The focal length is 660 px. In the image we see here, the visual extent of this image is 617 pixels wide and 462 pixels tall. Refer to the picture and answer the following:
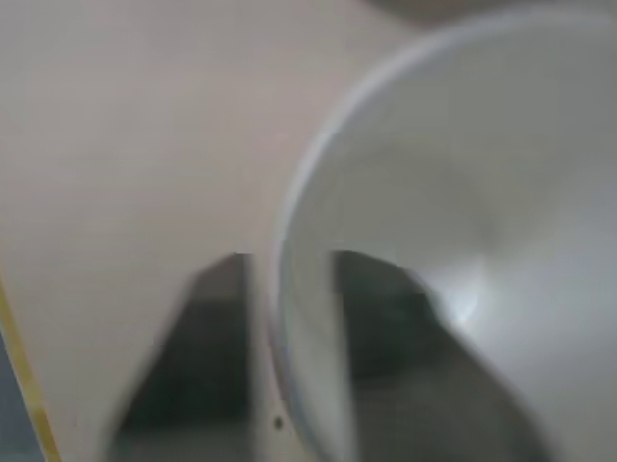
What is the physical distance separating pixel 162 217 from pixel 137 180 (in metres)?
0.011

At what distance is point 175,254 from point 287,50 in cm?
6.0

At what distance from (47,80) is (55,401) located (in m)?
0.079

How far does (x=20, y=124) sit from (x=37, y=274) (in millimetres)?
37

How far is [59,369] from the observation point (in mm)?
155

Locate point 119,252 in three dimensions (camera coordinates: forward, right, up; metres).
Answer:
(0.159, -0.047, -0.005)

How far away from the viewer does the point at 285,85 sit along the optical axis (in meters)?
0.169

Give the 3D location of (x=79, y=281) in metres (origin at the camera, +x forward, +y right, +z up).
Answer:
(0.156, -0.056, -0.012)

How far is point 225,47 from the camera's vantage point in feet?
0.542

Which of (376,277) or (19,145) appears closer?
(376,277)

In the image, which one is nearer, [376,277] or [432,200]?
[376,277]

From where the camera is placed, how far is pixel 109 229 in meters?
0.158

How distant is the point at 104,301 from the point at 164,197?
29 millimetres

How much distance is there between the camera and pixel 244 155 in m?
0.166

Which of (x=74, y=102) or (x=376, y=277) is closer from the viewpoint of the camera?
(x=376, y=277)

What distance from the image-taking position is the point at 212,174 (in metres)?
0.164

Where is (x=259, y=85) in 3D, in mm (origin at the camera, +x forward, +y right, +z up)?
(167, -13, 37)

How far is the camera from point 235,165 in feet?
0.544

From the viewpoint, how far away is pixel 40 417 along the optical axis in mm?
154

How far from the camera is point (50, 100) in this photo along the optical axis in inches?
6.10

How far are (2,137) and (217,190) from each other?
2.14 inches
